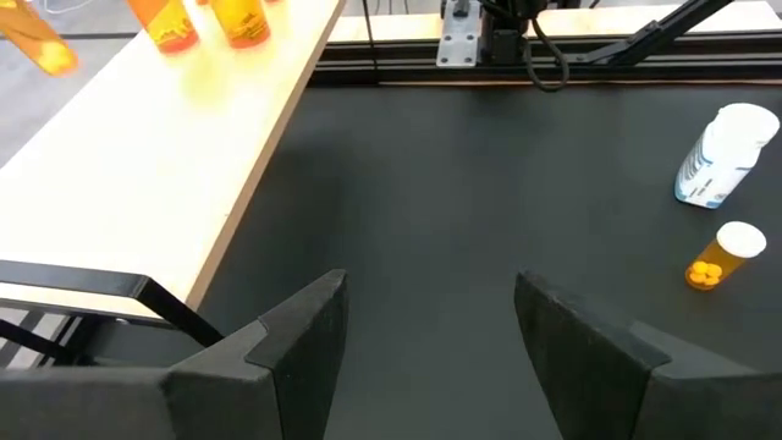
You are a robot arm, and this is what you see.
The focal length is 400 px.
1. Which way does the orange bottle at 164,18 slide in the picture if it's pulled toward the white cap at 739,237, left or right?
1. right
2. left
1. right
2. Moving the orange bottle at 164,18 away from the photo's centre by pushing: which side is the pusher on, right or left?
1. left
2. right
2. right
